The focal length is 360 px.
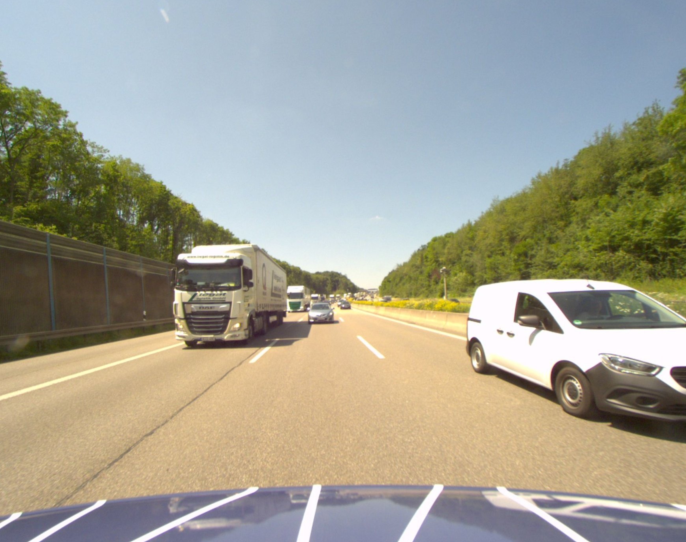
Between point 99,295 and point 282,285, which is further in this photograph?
point 282,285

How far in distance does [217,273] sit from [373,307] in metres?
32.6

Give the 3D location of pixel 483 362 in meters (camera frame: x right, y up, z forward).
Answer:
(2.63, -1.77, 6.87)

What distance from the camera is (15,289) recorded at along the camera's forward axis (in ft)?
42.2

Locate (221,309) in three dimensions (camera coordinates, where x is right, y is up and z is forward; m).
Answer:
(-4.25, -1.37, 12.06)

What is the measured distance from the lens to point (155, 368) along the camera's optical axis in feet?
29.8

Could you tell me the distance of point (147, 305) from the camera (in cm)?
2277

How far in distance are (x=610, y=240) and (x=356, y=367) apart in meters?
47.5

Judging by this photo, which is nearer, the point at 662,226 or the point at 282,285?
the point at 282,285

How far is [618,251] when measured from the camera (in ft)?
138

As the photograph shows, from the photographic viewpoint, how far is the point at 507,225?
246 feet

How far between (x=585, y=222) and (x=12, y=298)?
214 feet

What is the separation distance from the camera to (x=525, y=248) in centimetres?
6257

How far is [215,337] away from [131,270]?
42.9ft

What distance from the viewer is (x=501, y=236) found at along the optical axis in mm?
76481

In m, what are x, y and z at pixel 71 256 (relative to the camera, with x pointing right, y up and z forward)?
(-12.94, 0.64, 16.25)

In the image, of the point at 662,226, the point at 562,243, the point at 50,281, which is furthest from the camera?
the point at 562,243

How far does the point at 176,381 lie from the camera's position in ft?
24.5

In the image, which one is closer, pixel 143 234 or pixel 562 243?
pixel 562 243

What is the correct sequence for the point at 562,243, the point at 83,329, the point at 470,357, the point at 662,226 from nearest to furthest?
1. the point at 470,357
2. the point at 83,329
3. the point at 662,226
4. the point at 562,243

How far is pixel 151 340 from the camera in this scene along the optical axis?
16.5 m

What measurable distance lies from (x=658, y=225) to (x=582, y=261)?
35.3ft

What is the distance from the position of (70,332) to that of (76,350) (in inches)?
34.6
